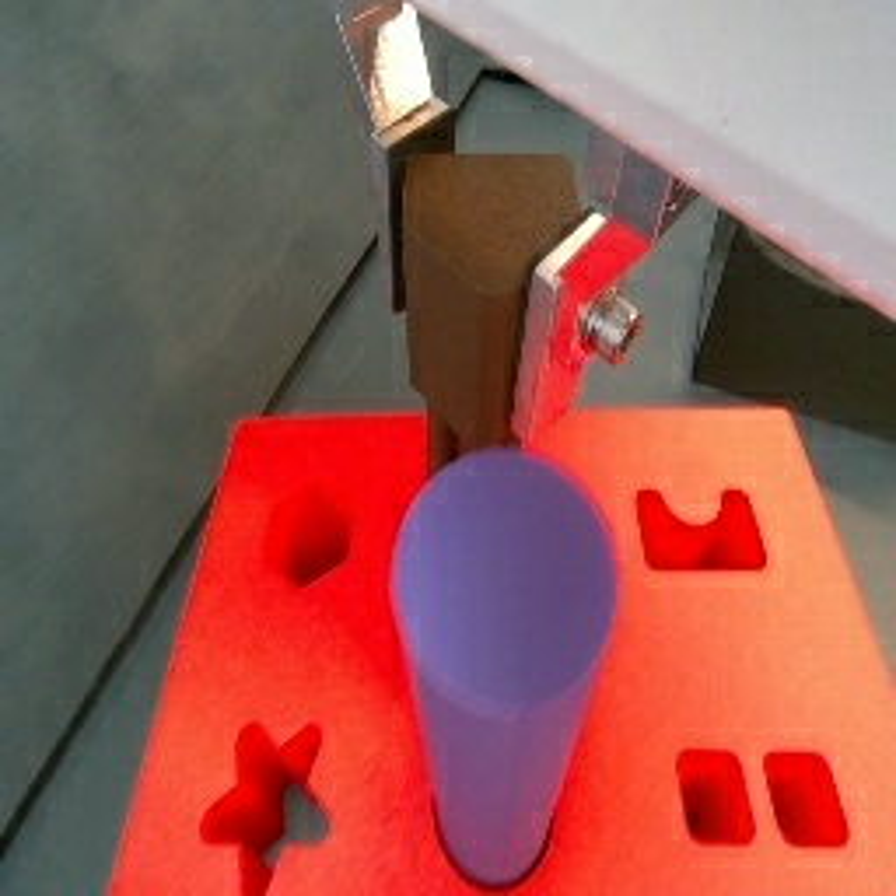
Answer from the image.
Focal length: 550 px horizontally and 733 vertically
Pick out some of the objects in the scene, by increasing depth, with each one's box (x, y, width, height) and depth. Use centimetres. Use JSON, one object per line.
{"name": "purple cylinder", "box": [392, 452, 224, 434], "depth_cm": 8.0}
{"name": "red shape sorter board", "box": [108, 410, 788, 486], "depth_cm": 16.2}
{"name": "black box", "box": [693, 214, 203, 227], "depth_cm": 26.1}

